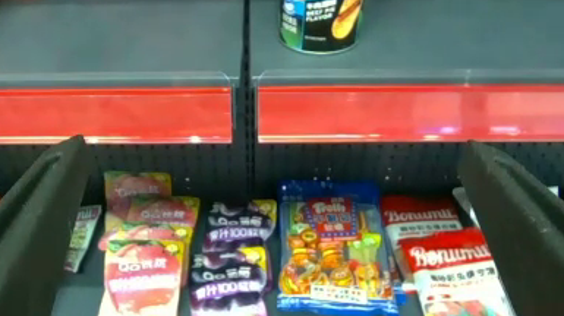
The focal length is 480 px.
Measured in 3D, the distance from the surface at (469, 3) to the surface at (472, 32) is 2.5 inches.
The camera is separated from the surface at (85, 300) by 25.5 inches.
From where the picture was taken, the surface at (469, 3) is about 17.9 inches away.
The estimated depth of the surface at (472, 32) from the camera is 16.0 inches.
Looking through the camera, the surface at (325, 208) is about 29.4 inches away.
The depth of the surface at (76, 283) is 26.4 inches.
In this image, the depth of the surface at (261, 221) is roughly 29.1 inches.
